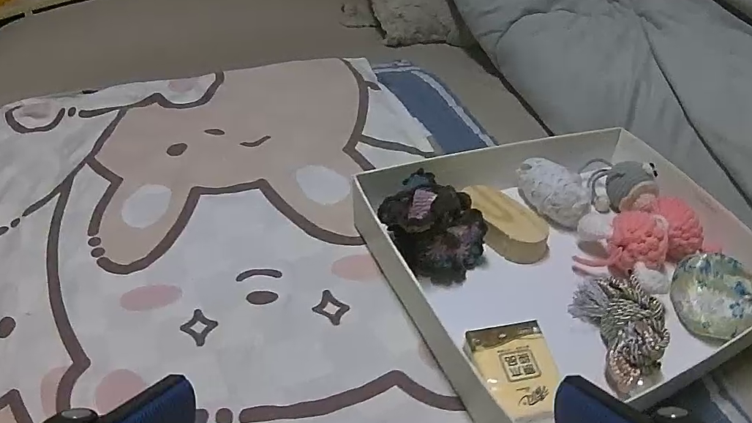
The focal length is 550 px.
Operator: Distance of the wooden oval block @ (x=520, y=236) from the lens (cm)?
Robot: ~43.7 cm.
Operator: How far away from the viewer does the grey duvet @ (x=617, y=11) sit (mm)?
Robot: ~658 mm.
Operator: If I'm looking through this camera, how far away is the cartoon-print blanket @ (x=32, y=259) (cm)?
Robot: ~41.7 cm.
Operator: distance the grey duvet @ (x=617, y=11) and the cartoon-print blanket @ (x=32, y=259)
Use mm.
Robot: ~769 mm.
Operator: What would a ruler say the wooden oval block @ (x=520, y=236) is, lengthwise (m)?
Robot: ~0.081 m.
